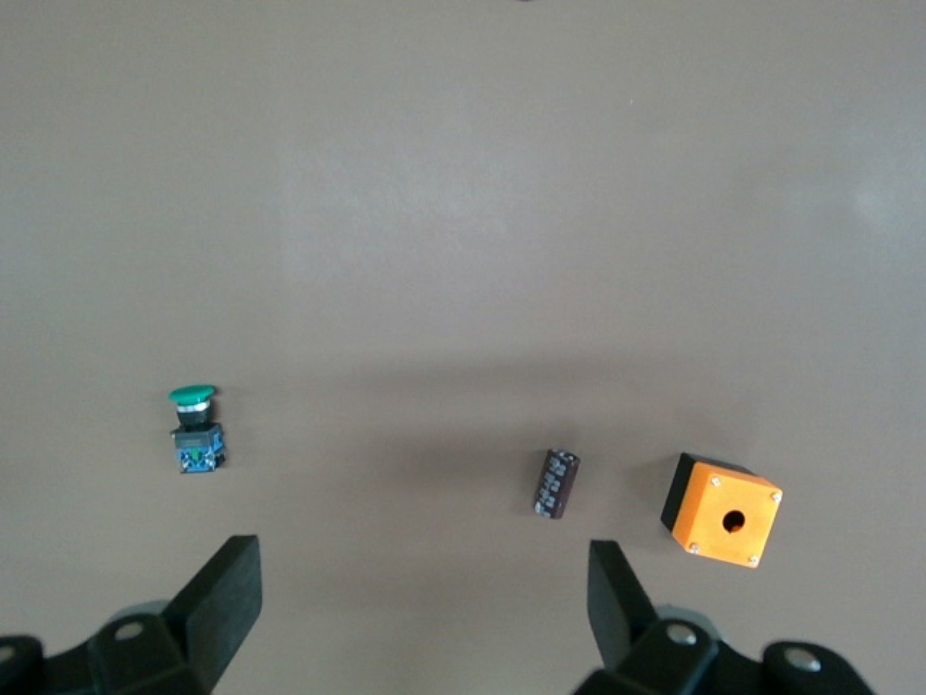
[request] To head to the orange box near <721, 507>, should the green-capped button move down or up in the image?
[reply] Down.
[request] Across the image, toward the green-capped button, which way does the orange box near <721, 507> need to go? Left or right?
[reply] Left.
